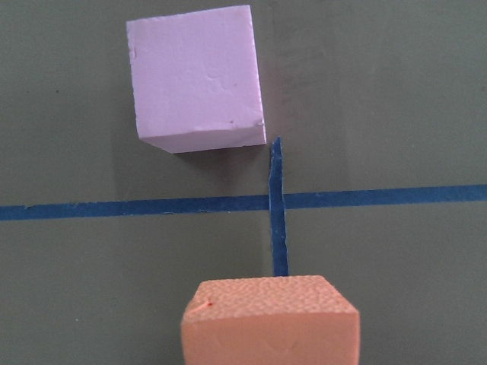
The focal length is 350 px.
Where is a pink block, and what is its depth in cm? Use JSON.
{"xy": [193, 60], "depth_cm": 17.2}
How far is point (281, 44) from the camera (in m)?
0.230
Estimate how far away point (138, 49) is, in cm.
17.4
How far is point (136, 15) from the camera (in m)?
0.237
